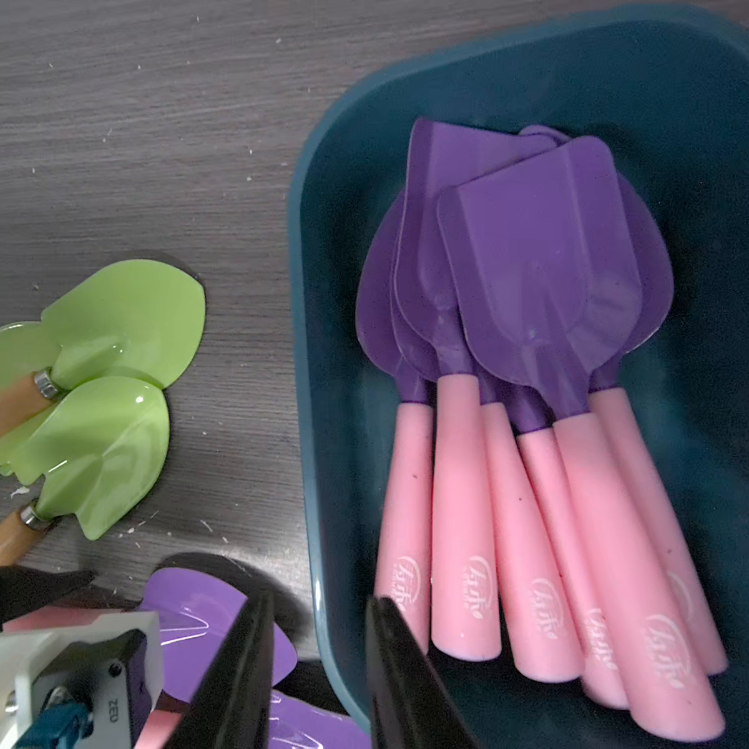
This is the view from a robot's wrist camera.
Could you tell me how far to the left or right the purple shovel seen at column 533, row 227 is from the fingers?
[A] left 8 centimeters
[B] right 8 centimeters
[B] right 8 centimeters
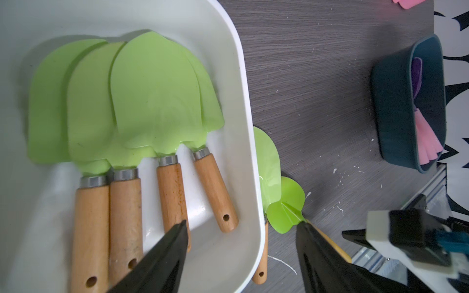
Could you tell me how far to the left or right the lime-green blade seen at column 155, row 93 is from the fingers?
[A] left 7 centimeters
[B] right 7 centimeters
[A] left 7 centimeters
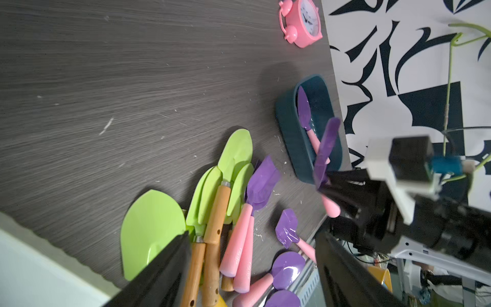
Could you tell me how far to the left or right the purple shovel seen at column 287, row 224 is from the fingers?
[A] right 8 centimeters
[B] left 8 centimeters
[A] right 8 centimeters
